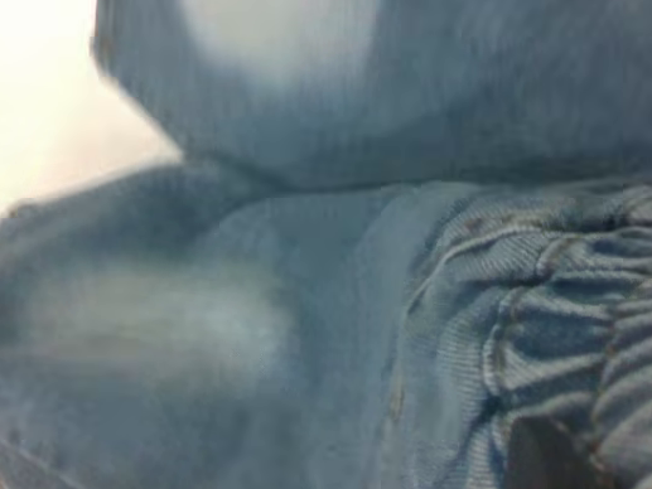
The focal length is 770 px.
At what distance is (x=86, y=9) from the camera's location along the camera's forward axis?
0.51 meters

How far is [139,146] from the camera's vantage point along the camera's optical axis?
0.50m

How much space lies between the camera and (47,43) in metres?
0.56

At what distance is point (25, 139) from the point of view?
24.71 inches

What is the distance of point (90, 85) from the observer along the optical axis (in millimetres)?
528

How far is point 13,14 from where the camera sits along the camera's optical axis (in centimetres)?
59.7

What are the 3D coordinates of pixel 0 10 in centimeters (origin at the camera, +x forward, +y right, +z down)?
(61.4, -26.0, -18.7)

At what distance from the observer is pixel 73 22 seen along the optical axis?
0.53m

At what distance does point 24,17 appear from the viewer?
58.3 centimetres
